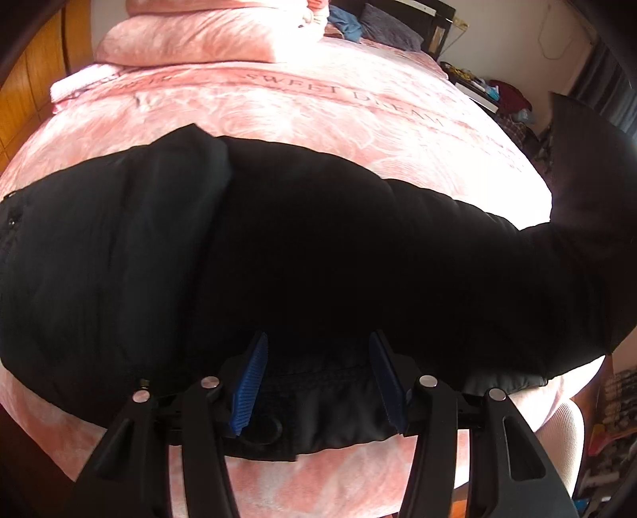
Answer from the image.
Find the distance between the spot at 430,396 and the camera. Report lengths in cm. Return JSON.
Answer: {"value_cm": 6.5}
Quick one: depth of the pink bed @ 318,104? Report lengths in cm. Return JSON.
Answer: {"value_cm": 32.1}
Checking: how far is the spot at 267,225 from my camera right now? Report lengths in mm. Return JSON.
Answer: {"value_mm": 145}
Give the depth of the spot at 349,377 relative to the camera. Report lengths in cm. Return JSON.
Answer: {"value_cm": 11.8}
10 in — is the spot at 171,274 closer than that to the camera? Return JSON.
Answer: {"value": true}
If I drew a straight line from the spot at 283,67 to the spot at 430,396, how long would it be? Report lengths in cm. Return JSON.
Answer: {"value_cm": 62.8}
